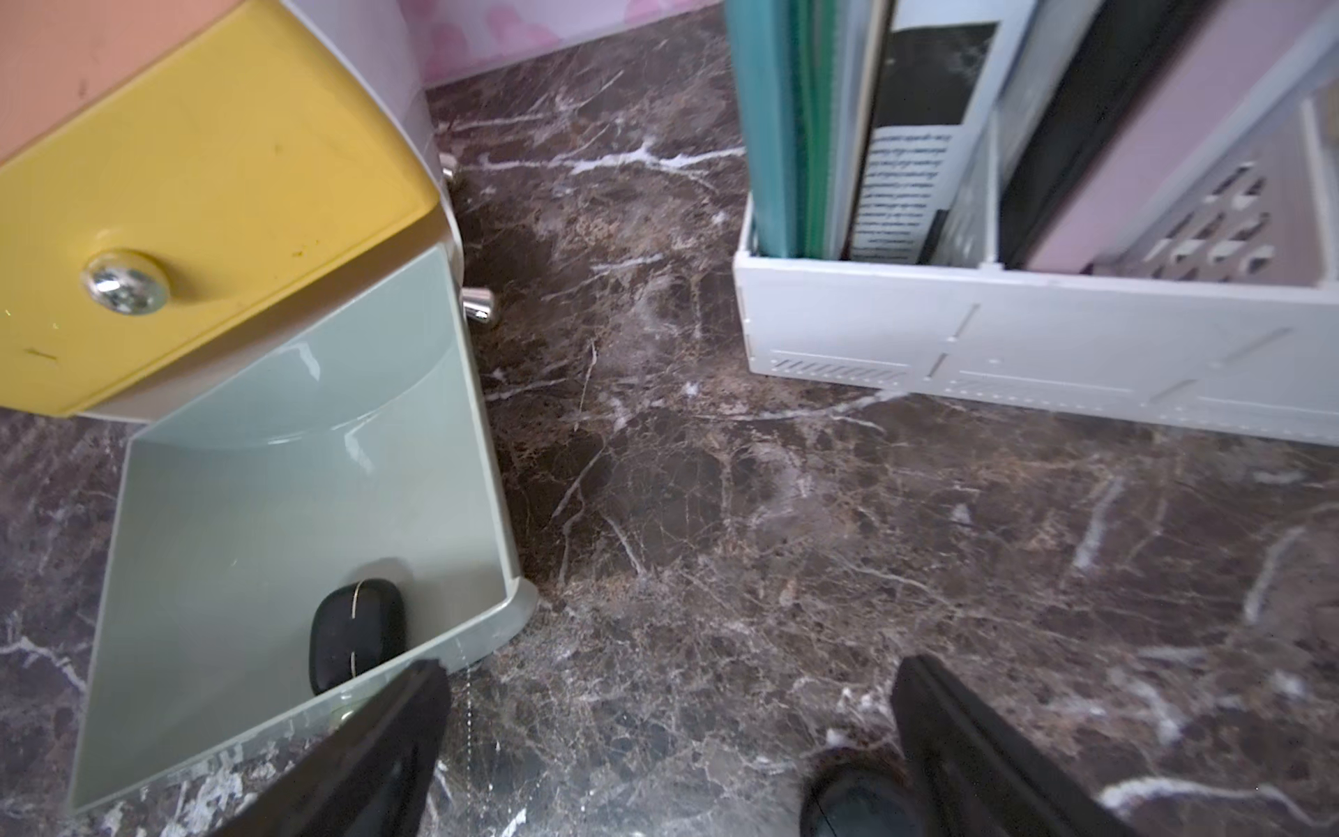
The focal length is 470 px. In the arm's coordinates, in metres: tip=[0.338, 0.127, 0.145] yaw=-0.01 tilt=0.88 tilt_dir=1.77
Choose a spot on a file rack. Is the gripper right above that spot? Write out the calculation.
File rack: at (1013, 347)
Going straight down, the gripper lands at: (738, 653)
Offset right in the image ≈ 0.115 m
Offset up in the image ≈ 0.102 m
Image right, in the arm's axes = (cos(yaw), sin(yaw)) = (cos(-0.01), sin(-0.01)) = (1.000, -0.010)
Image up, in the arm's axes = (-sin(yaw), cos(yaw)) = (0.010, 1.000)
Move = offset right * image right + offset up * image up = 0.115 * (1.000, -0.010) + 0.102 * (0.010, 1.000) = (0.116, 0.101) m
Goal = tip + move = (0.338, 0.127) + (0.116, 0.101) = (0.454, 0.228) m
Length of the move = sqrt(0.116^2 + 0.101^2) = 0.154 m
Lined up (within 0.02 m)? 0.154 >= 0.02, so no
